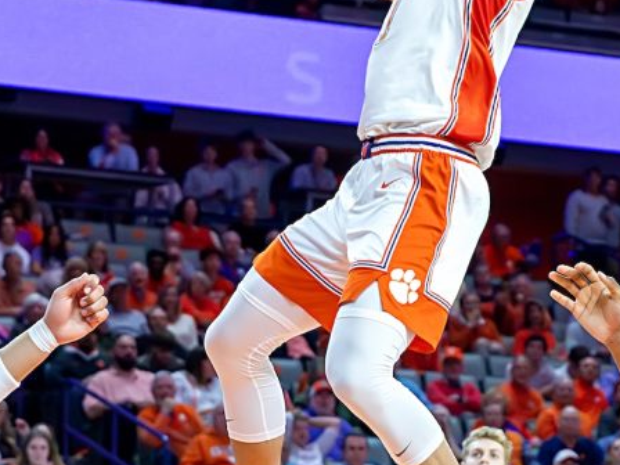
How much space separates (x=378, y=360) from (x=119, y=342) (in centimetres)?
846

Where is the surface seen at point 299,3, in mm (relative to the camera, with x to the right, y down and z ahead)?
(-100, -2212, 19747)

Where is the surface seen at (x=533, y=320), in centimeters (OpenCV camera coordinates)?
(183, 72, 1674)

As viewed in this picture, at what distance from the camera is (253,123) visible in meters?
19.9

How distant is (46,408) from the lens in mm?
13869

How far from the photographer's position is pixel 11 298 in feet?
47.7

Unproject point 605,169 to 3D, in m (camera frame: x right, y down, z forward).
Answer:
(3.09, -0.66, 21.36)

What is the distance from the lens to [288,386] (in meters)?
14.8

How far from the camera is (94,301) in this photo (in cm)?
527

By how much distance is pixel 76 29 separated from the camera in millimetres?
18820

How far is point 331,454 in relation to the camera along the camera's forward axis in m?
13.3

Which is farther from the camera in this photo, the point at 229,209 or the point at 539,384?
the point at 229,209

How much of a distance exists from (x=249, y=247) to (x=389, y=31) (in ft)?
38.0

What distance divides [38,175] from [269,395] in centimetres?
1243

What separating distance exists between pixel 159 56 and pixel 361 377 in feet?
45.9

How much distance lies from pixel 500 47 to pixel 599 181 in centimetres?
1444

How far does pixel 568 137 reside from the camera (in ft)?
67.0

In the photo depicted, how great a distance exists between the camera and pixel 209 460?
42.3ft

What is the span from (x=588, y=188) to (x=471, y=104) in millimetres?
14384

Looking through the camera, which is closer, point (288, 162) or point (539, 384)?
point (539, 384)
